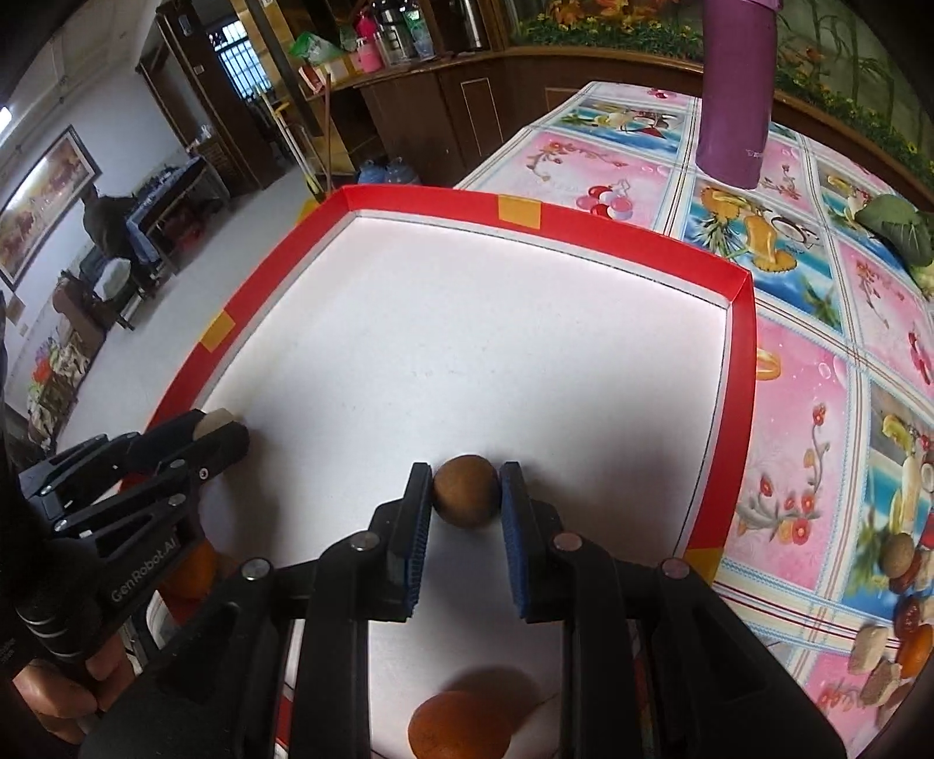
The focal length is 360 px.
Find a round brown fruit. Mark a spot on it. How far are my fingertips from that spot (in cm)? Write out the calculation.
Where the fingertips would meet: pixel (465, 484), depth: about 12.9 cm
Round brown fruit: pixel (467, 494), depth: about 11.0 cm
Forward = object depth - fingertip depth = 11.0 - 12.9 = -1.9 cm
Right of the fingertips: about 0.1 cm
Down from the fingertips: about -0.2 cm
Straight-line distance = sqrt(forward^2 + right^2 + down^2) = sqrt((-1.9)^2 + 0.1^2 + (-0.2)^2) = 1.9 cm
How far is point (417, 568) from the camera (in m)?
0.081
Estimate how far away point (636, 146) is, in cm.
24.2
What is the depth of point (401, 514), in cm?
9.1
